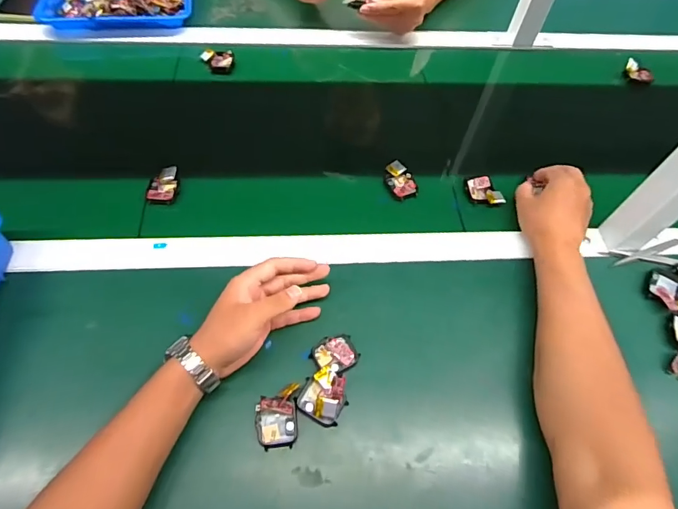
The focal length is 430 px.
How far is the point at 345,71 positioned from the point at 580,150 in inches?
18.37

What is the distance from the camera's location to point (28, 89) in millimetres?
1030

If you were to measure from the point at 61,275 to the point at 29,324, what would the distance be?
2.24 inches

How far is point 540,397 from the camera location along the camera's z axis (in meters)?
0.42

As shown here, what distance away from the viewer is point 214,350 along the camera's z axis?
387 millimetres

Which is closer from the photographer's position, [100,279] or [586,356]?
[586,356]

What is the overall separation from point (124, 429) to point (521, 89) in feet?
2.73

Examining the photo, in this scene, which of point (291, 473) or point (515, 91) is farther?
point (515, 91)

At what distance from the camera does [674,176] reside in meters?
0.44

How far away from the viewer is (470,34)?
74.7cm

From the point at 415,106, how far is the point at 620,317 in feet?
2.51

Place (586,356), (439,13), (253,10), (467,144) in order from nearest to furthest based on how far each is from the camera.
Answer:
(586,356) → (253,10) → (439,13) → (467,144)

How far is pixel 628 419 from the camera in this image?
1.191ft

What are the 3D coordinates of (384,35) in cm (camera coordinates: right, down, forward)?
(8.1, -39.3, 76.8)

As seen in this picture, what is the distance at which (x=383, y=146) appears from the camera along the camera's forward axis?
1.20 meters

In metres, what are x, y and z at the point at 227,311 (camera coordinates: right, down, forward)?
(-0.105, 0.054, 0.403)

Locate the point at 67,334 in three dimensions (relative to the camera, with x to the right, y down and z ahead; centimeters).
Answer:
(-27.9, 8.3, 44.1)

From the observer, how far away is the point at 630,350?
0.49m

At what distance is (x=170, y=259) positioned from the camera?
49.5 cm

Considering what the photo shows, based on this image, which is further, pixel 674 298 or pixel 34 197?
pixel 34 197

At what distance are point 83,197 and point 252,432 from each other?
0.73 metres

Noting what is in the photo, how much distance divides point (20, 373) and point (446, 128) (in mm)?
989

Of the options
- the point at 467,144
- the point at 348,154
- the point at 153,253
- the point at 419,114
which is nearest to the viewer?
the point at 153,253
